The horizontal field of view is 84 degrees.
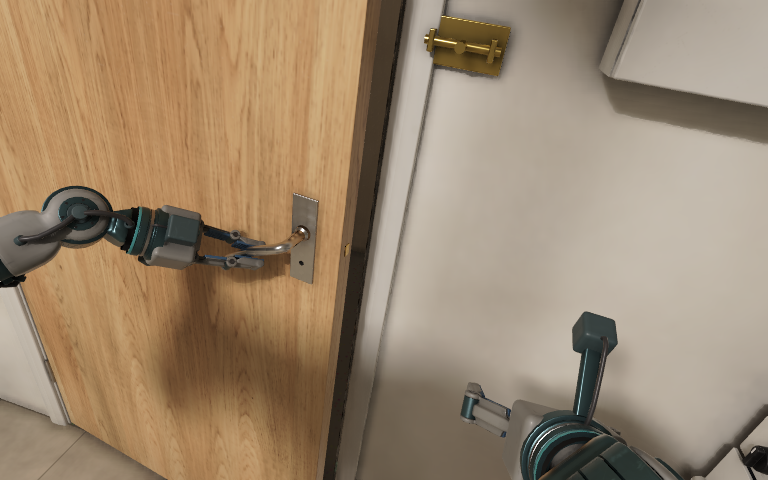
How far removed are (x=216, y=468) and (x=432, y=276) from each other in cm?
82.0

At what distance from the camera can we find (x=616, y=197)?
0.623 metres

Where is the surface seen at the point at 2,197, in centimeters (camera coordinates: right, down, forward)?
(-84.1, -9.4, 94.8)

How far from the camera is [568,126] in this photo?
0.594 meters

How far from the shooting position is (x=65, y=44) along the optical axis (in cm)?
67.4

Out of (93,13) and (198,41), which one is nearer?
(198,41)

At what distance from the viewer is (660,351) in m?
0.723

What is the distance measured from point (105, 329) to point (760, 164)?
1.282 m

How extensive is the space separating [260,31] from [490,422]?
1.672 ft

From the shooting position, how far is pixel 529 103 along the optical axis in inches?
23.34

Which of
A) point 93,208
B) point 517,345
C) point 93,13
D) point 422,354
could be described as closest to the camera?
point 93,208

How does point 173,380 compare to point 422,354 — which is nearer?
point 422,354

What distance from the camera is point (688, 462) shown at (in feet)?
2.691

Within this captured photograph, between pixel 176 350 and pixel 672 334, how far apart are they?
3.148 feet

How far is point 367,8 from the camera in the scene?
0.475m

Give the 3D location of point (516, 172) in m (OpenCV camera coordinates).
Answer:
(0.198, -0.101, 0.642)

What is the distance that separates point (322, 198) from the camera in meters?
0.608

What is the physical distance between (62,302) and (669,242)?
128.6 cm

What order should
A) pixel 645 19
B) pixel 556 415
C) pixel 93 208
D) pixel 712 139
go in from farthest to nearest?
pixel 712 139 > pixel 93 208 > pixel 645 19 > pixel 556 415

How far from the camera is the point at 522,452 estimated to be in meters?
0.299

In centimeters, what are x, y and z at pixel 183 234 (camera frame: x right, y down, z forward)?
(-25.2, -0.7, 54.0)

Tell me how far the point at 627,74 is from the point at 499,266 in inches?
13.66

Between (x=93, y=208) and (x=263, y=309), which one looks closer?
(x=93, y=208)
